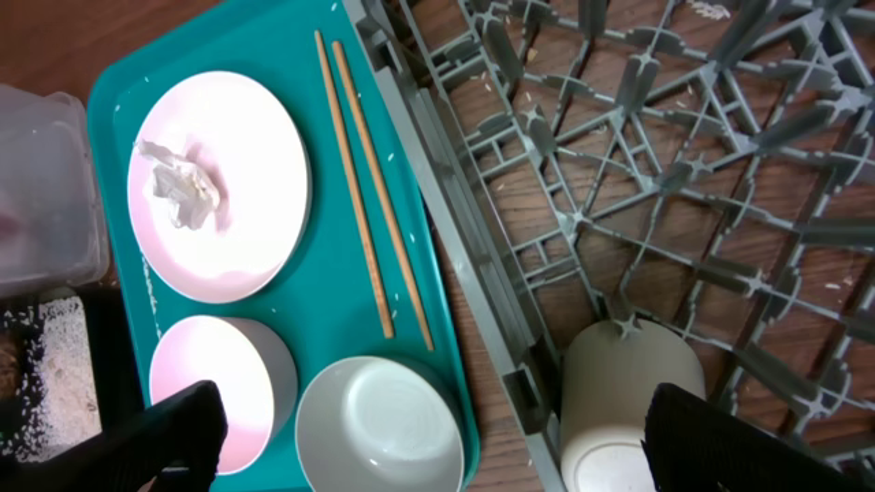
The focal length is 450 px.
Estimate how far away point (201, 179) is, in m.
0.378
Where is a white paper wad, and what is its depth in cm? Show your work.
Location: (178, 185)
Edges: (150, 141), (204, 218)
Size in the image = sqrt((204 - 150)^2 + (218 - 141)^2) = 94 px
True size ≈ 8.1 cm
Distance from the camera = focal length * true size / size in the image = 450 * 8.1 / 94 = 38.8 cm
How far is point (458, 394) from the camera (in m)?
0.312
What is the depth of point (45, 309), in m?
0.458
